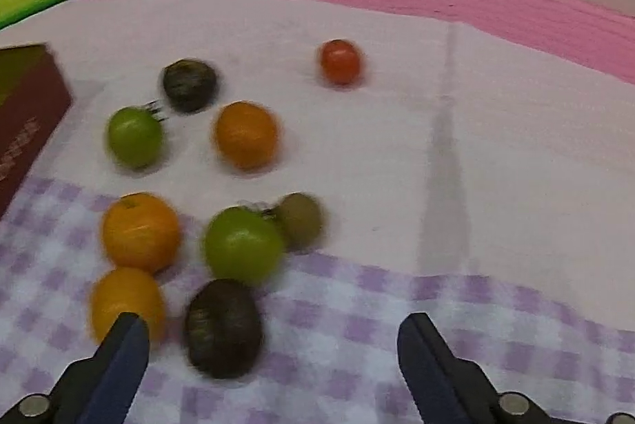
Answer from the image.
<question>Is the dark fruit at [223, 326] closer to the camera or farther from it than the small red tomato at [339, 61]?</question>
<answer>Closer.</answer>
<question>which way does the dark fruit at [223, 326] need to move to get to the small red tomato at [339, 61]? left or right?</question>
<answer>Right.</answer>
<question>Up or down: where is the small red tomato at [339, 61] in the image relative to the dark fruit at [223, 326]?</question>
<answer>Up.</answer>
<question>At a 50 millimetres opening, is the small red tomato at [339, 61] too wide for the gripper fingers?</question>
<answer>No.</answer>
